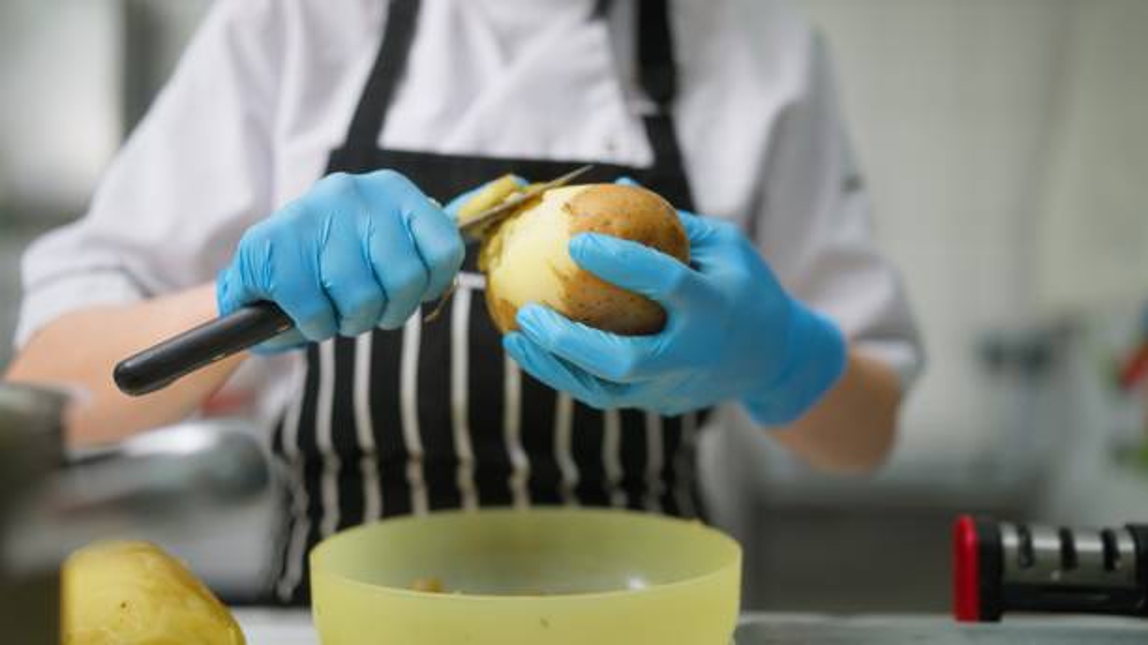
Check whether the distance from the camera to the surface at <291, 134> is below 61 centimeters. nope
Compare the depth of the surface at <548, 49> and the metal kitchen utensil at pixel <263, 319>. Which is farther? surface at <548, 49>
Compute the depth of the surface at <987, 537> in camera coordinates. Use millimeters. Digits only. 790
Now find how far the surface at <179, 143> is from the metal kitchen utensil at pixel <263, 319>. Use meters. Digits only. 0.193
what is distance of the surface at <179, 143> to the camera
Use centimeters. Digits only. 84.4
